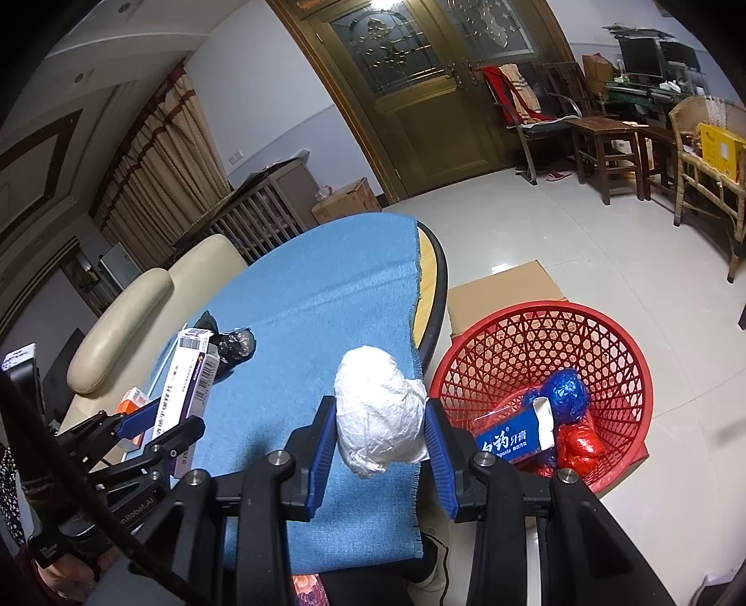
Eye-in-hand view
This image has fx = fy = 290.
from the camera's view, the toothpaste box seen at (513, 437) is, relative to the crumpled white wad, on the right.
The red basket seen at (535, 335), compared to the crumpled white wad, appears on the right side in the image.
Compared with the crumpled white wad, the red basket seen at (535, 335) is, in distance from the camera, farther.
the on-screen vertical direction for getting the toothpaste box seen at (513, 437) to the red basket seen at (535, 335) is up
